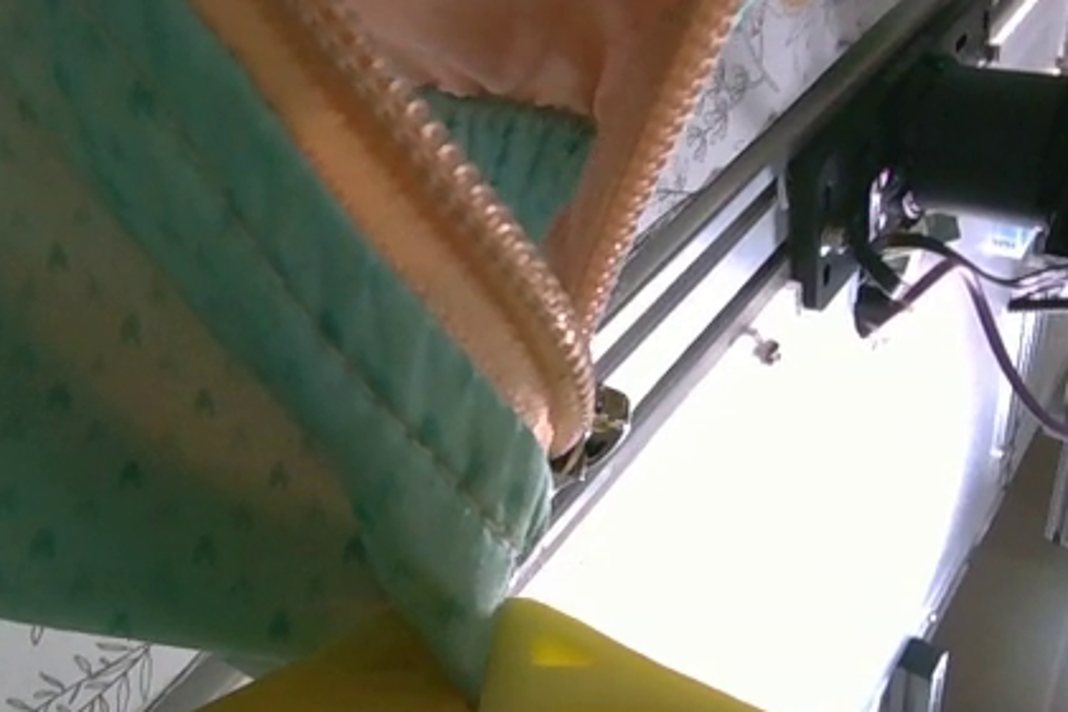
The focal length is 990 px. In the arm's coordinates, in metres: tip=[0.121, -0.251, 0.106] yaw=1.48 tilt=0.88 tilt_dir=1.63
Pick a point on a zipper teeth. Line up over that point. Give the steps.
Zipper teeth: at (428, 158)
Going straight down, the gripper lands at: (6, 394)
Gap right in the image ≈ -0.014 m (measured in the arm's xy plane; from this camera angle, the point appears right of the landing spot)
Gap up in the image ≈ 0.051 m
Image right, in the arm's axes = (cos(yaw), sin(yaw)) = (cos(1.48), sin(1.48)) = (0.091, 0.996)
Image up, in the arm's axes = (-sin(yaw), cos(yaw)) = (-0.996, 0.091)
Move = gap right × image right + gap up × image up = -0.014 × (0.091, 0.996) + 0.051 × (-0.996, 0.091) = (-0.052, -0.009) m
Goal = tip + move = (0.121, -0.251) + (-0.052, -0.009) = (0.069, -0.260) m
Distance to move = √((-0.052)² + (-0.009)²) = 0.053 m
Lined up before the move (within 0.02 m)? 0.053 ≥ 0.02, so no
